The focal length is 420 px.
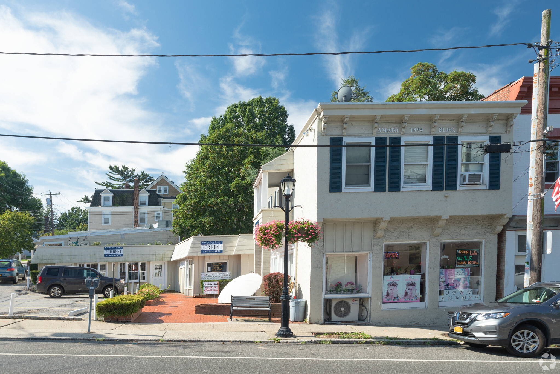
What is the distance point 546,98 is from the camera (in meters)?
11.3

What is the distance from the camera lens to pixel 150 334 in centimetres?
1148

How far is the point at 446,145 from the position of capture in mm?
14211

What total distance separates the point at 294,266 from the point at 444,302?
5500mm

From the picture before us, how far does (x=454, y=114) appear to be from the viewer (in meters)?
14.1

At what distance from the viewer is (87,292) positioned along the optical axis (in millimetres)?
24078

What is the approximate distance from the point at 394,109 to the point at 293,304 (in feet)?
24.3

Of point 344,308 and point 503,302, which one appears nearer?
point 503,302

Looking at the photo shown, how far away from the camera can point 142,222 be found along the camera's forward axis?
4925cm

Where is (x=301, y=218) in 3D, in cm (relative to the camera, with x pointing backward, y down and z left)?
(-1398, 104, -73)

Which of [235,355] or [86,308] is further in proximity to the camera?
[86,308]

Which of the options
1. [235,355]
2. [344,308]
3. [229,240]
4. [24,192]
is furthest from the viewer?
[24,192]

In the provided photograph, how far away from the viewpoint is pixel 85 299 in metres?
21.0

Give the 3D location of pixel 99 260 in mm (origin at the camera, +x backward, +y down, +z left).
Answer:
(-29906, 5264, 12867)

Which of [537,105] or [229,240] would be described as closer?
[537,105]

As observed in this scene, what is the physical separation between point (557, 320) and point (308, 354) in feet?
18.1

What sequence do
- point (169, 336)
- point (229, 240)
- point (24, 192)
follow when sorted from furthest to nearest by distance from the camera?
1. point (24, 192)
2. point (229, 240)
3. point (169, 336)

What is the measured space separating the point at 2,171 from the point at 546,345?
220ft

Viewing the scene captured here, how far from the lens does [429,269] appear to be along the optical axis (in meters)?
14.5

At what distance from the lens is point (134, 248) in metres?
30.2

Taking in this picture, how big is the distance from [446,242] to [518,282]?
9.61 ft

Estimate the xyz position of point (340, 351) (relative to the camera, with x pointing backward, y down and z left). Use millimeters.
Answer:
(-9727, 3817, -1401)

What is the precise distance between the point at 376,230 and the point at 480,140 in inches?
186
